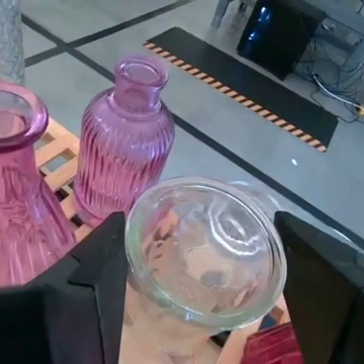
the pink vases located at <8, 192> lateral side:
left
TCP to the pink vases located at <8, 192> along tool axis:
0.03 m
